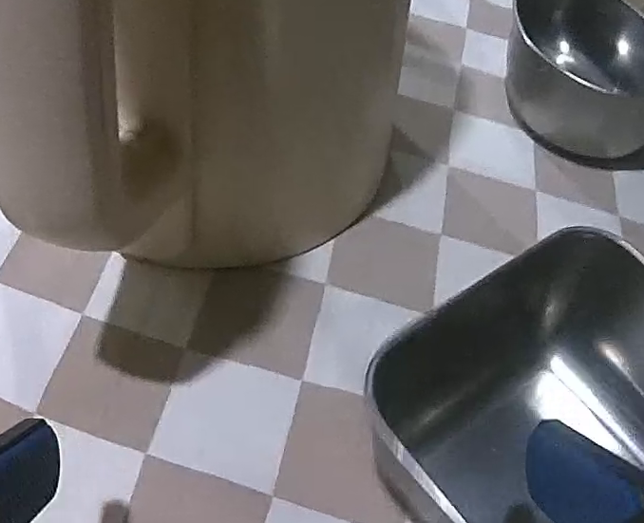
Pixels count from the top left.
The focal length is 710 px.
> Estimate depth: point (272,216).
23.6 centimetres
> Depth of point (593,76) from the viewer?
34.6 centimetres
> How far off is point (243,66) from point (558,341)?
13.0 centimetres
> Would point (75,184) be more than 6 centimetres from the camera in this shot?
yes
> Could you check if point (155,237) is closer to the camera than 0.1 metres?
no
